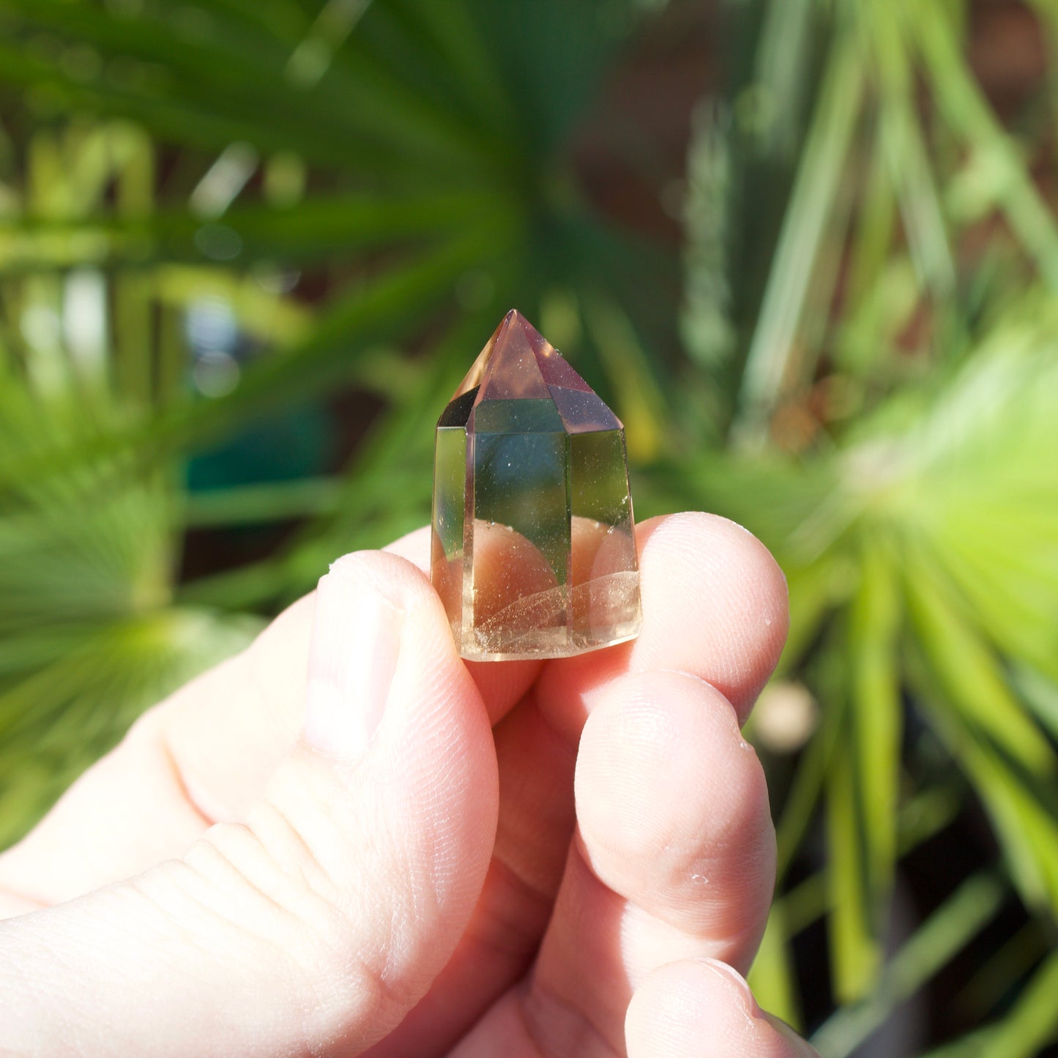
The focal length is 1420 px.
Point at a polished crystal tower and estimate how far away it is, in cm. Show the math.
Position in the image: (532, 509)
Edge pixels: (513, 312), (545, 655)
Size in pixels = √((545 - 513)² + (655 - 312)²) = 344 px
Real size ≈ 3.0 cm
Distance from the camera = focal length × real size / size in pixels = 1420 × 3.0 / 344 = 12.4 cm
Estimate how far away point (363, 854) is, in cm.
11.8
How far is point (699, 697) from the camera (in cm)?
12.0
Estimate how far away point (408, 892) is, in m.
0.119
